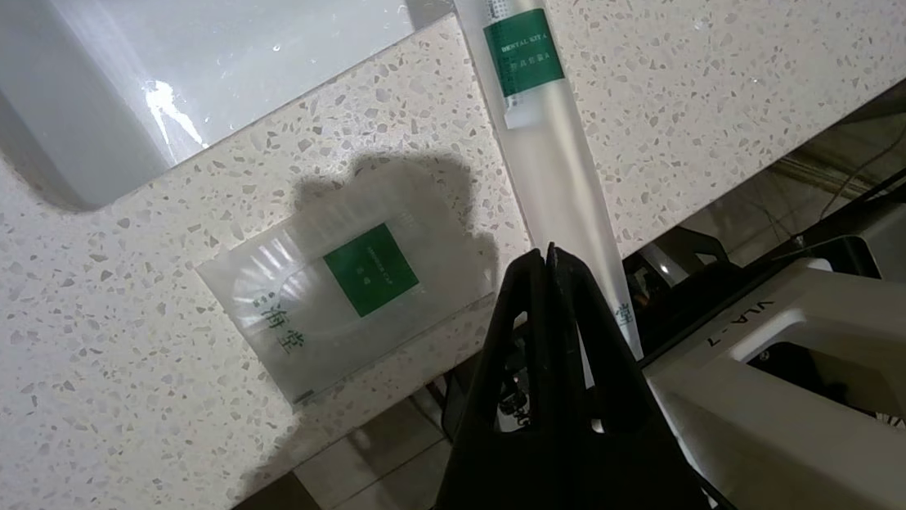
### More than 40mm wide: is that true of the square packet at (355, 295)?
yes

### Give me the longest visible dimension of the square packet at (355, 295).
The longest measurement of the square packet at (355, 295) is around 99mm.

### Estimate depth: the long packet at (542, 148).
The image puts the long packet at (542, 148) at a depth of 225mm.

### What depth does the camera see the square packet at (355, 295) at?
From where the picture was taken, the square packet at (355, 295) is about 219mm away.

